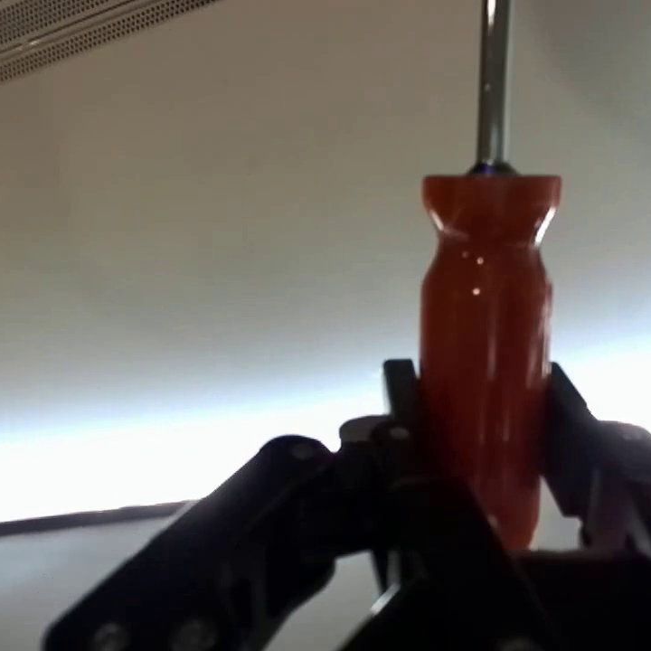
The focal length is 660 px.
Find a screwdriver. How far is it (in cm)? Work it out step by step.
Location: (488, 290)
Endpoints: (429, 270), (546, 277)
Size in the image = sqrt((546 - 429)**2 + (277 - 270)**2) = 117 px
Real size ~ 2.5 cm
Depth = focal length * real size / size in the image = 660 * 2.5 / 117 = 14.1 cm
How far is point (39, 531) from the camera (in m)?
0.68
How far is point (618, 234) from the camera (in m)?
0.44
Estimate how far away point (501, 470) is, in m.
0.14
